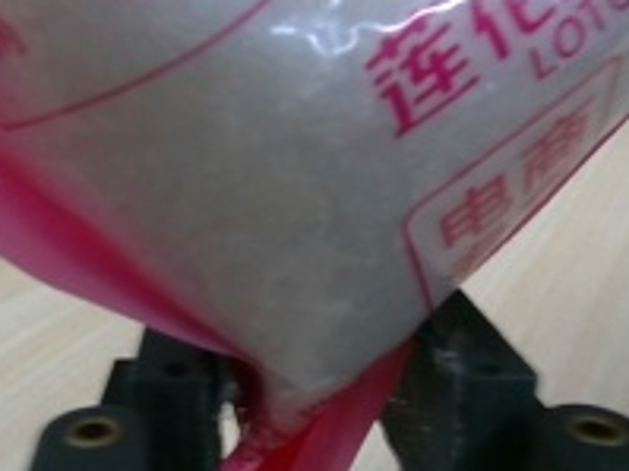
<question>Need depth of the surface at column 545, row 422 from the camera. [centimeters]</question>
<answer>Its depth is about 7.3 cm.</answer>
<question>Need depth of the surface at column 598, row 289 from the camera. [centimeters]</question>
<answer>Its depth is about 20.3 cm.</answer>
<question>Need depth of the surface at column 434, row 440 from the camera. [centimeters]</question>
<answer>Its depth is about 8.1 cm.</answer>
